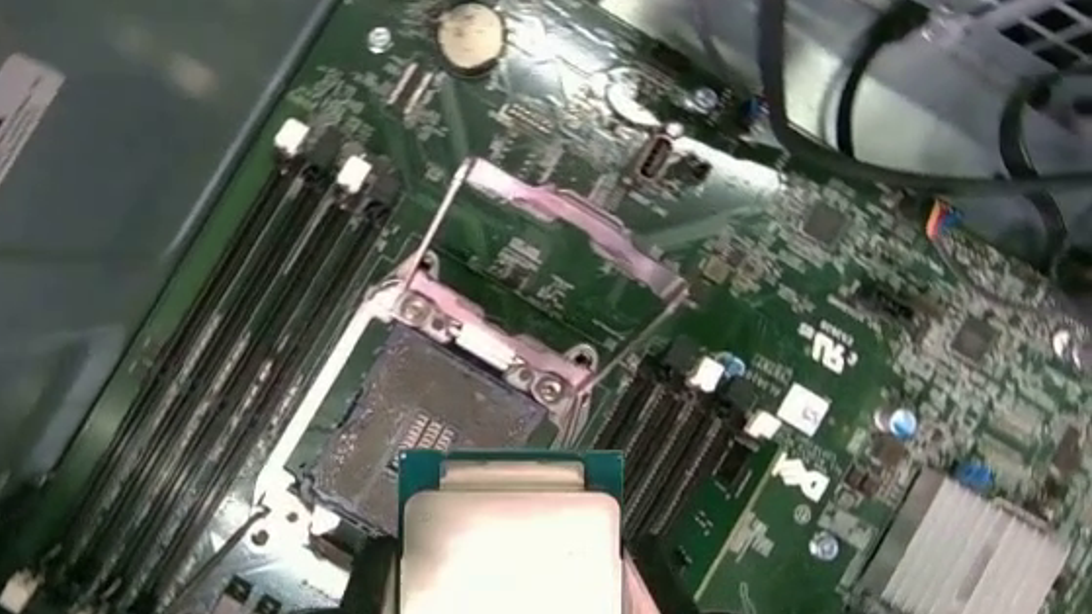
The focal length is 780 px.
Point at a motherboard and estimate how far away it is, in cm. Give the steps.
Location: (501, 227)
Endpoints: (155, 307), (1063, 312)
Size in the image = sqrt((1063 - 155)^2 + (312 - 307)^2) = 908 px
Actual size ≈ 27.9 cm
Depth = focal length * actual size / size in the image = 780 * 27.9 / 908 = 24.0 cm
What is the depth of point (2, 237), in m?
0.139
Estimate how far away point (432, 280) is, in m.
0.220
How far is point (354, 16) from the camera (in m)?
0.236
